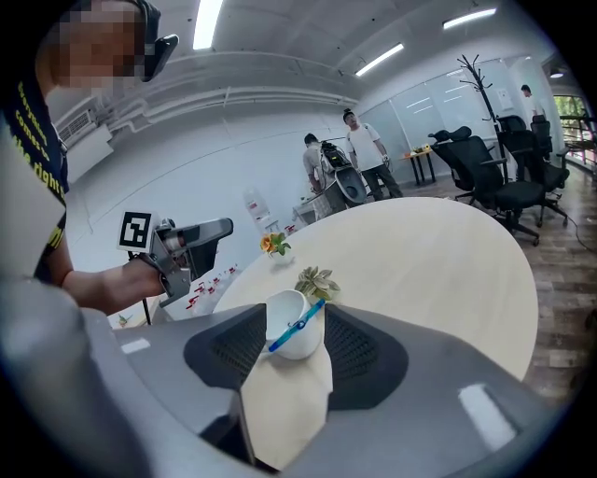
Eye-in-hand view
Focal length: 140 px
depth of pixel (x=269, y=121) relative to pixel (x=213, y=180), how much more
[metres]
0.38 metres more distance.
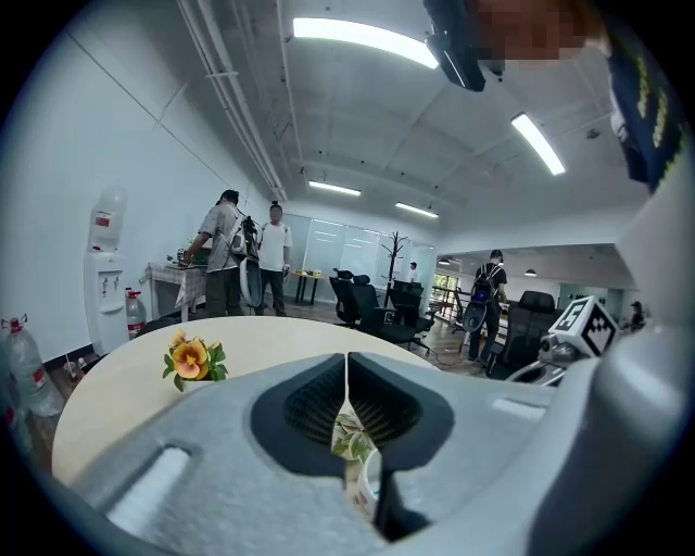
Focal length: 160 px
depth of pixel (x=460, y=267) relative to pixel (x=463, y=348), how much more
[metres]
2.62 metres more distance.
